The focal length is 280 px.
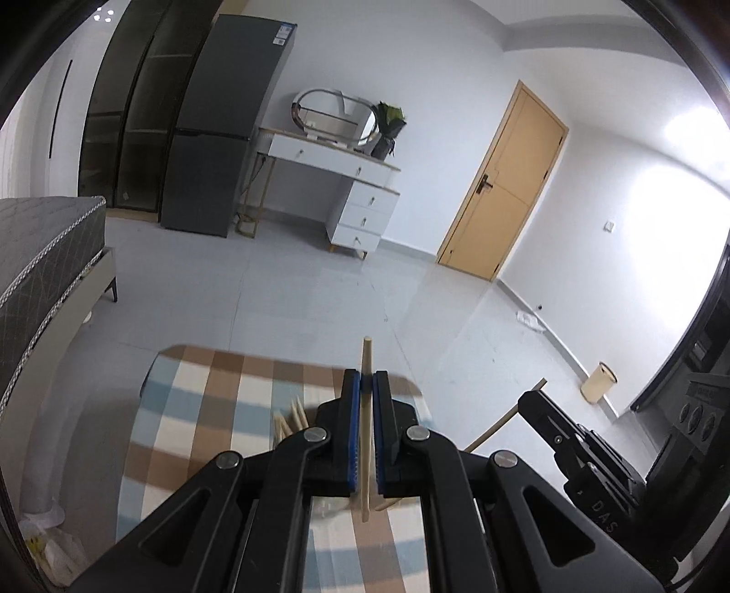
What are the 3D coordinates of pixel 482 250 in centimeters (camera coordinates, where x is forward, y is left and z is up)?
(284.6, -129.6, 66.4)

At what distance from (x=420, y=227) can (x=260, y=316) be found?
1.838 metres

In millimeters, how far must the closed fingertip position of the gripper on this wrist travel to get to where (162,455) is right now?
390

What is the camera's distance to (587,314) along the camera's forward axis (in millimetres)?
2005

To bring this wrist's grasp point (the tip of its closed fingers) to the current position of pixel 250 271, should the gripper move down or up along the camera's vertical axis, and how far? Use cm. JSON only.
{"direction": "up", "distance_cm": 24.9}

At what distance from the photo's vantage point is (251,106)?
1.140 meters

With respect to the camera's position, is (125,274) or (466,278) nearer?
(125,274)

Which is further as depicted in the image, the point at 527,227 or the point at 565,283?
the point at 527,227

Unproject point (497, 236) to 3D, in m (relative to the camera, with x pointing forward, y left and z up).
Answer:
(2.756, -1.457, 0.821)

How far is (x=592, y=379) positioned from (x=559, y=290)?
101.4cm

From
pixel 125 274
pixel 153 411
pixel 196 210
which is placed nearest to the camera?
pixel 153 411

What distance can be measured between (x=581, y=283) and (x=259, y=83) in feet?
9.817

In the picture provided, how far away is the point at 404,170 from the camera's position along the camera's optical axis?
2.126 meters

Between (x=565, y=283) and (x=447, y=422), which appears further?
(x=565, y=283)

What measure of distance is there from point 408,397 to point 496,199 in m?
2.609

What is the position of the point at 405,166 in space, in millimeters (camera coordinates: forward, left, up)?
(2099, -345, 1198)

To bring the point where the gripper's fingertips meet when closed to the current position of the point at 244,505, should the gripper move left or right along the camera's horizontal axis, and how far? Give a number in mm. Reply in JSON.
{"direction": "left", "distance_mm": 31}

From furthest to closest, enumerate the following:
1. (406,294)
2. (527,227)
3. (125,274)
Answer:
1. (527,227)
2. (406,294)
3. (125,274)

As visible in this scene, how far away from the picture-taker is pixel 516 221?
8.807 ft

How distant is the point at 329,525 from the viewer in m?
0.325

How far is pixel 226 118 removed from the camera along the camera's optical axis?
114.0 centimetres

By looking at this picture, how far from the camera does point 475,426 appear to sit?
3.613ft

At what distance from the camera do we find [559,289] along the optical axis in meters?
2.329

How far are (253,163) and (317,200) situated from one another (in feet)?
2.021

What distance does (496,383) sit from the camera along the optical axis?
1434mm

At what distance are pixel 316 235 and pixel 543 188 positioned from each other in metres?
2.548

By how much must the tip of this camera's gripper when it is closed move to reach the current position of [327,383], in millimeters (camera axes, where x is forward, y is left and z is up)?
(431, 74, -114)
